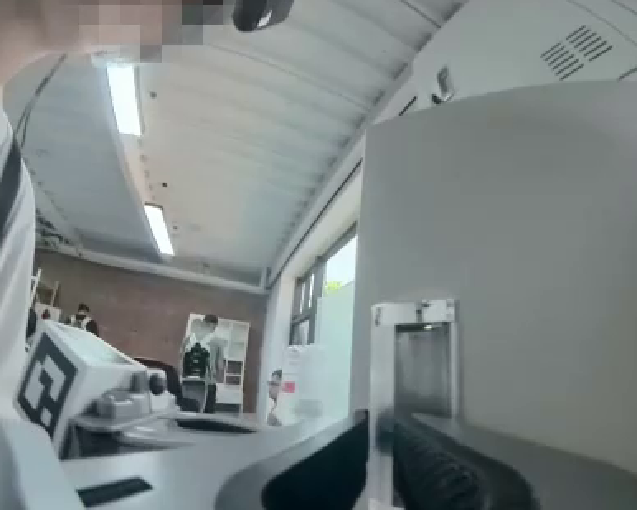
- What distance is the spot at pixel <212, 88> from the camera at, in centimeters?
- The camera is 168.5 centimeters from the spot at pixel <212, 88>.
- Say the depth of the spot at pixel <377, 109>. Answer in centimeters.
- Its depth is about 155.0 centimeters.
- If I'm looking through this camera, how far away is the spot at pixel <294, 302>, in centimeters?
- Maybe 373.7 centimeters.
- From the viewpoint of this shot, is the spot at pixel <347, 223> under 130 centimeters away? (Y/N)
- N.
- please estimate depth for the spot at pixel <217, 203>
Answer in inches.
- Roughly 116.2 inches from the viewpoint.
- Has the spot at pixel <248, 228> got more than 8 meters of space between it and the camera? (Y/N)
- N.
